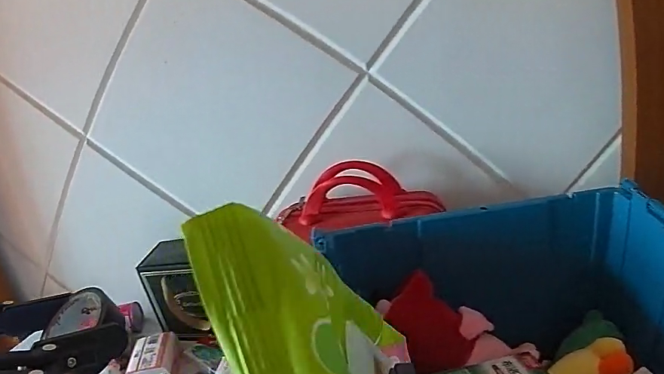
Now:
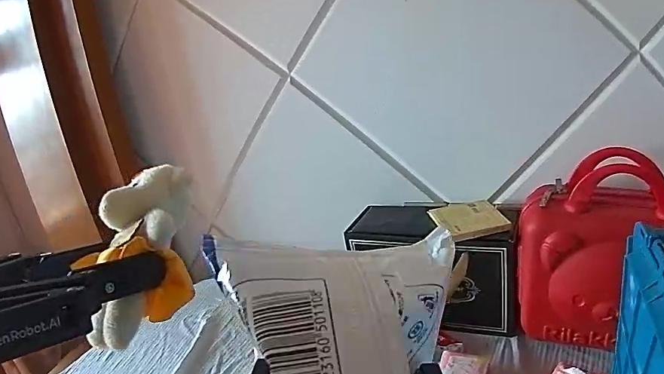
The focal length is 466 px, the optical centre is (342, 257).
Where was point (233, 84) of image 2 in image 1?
[45, 148]
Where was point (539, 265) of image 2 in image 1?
hidden
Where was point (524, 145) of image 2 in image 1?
[276, 172]
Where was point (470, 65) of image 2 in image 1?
[222, 111]
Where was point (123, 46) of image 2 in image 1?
out of view
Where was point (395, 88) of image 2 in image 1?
[166, 139]
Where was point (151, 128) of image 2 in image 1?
out of view
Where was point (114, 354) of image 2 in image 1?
out of view
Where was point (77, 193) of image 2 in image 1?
out of view
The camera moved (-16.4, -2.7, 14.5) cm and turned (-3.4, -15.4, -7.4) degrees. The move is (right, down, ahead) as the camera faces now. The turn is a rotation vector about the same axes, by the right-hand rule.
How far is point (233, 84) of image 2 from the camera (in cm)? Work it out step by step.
In image 1: (45, 148)
Lens distortion: too large to triangulate
Depth by eye ≈ 85.7 cm
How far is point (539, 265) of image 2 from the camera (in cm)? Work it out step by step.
In image 1: hidden, so can't triangulate
Depth by eye ≈ 61.4 cm
